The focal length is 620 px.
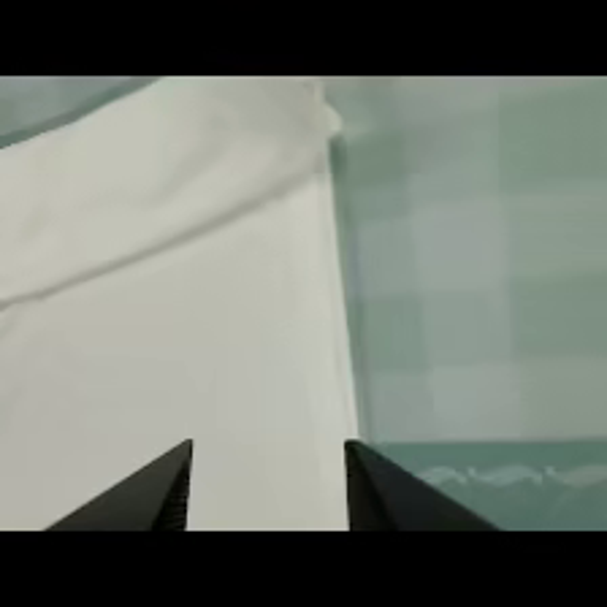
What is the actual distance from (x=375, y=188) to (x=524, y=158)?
6.7 centimetres

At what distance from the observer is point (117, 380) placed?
1.358 feet

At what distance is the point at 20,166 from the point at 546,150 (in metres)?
0.313

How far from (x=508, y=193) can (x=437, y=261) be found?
43 millimetres

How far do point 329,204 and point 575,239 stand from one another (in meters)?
0.113

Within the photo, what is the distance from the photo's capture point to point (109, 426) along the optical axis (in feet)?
1.407

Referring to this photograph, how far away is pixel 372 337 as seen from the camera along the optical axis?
0.321 meters

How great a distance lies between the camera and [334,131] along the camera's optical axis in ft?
0.989

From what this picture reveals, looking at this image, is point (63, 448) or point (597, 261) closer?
point (597, 261)

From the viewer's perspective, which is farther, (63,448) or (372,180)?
(63,448)

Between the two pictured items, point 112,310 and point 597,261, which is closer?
point 597,261

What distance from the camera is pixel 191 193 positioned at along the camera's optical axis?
34.9 centimetres

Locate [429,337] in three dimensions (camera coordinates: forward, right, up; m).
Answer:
(0.307, 0.082, 0.000)

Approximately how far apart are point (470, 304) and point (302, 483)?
14.5 cm

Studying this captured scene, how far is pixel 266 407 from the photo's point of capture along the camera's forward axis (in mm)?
363

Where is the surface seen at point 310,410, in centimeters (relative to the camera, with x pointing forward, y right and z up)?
(35.0, 2.6, -4.1)

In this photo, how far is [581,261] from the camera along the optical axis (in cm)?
26.5

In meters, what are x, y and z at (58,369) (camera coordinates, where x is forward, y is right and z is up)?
(0.439, -0.145, -0.023)

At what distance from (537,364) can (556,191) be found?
0.078 metres

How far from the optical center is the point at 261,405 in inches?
14.34

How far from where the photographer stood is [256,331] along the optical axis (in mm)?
353
